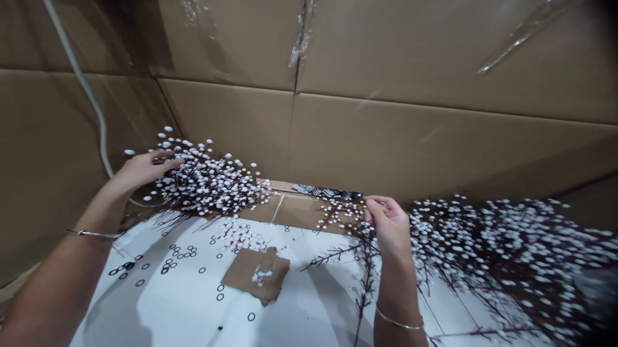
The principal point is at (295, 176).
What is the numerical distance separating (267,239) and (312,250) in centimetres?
13.2

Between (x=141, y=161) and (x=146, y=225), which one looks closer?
(x=141, y=161)

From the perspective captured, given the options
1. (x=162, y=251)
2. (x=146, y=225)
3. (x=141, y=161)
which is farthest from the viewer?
(x=146, y=225)

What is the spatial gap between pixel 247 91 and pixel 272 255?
1.761 feet

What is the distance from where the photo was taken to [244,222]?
47.9cm

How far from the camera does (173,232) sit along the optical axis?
0.43m

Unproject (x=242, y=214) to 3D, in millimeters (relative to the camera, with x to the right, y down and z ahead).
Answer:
(-175, 169, 505)

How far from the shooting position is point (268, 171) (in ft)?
1.78

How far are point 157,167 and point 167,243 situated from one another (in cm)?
29.9

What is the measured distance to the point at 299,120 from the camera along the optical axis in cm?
39.4

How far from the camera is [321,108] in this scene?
14.37 inches

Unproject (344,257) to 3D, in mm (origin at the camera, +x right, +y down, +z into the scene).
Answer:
(132, 293, 411)

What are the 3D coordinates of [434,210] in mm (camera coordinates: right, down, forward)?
(437, 140, 479)

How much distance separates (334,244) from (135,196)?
57.4 centimetres

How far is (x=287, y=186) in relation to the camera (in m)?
0.68

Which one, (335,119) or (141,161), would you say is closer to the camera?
(141,161)

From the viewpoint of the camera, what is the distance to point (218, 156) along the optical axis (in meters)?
0.52

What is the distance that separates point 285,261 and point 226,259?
0.488 ft

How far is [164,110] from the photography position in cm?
41.2

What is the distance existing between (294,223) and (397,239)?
0.32 m

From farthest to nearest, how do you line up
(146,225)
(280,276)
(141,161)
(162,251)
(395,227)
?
(146,225)
(162,251)
(280,276)
(141,161)
(395,227)

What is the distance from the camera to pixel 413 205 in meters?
0.56

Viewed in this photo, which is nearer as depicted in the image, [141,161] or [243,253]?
[141,161]
